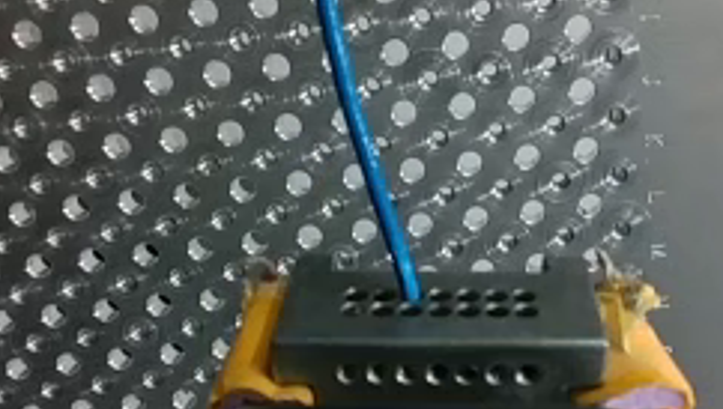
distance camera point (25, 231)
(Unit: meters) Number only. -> 0.334
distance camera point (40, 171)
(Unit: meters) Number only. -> 0.326
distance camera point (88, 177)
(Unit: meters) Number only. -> 0.326
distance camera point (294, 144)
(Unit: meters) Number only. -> 0.312
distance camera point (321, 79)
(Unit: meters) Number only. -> 0.304
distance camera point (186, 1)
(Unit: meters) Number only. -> 0.302
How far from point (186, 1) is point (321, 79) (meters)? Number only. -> 0.049
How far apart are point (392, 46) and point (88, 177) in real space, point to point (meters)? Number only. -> 0.118
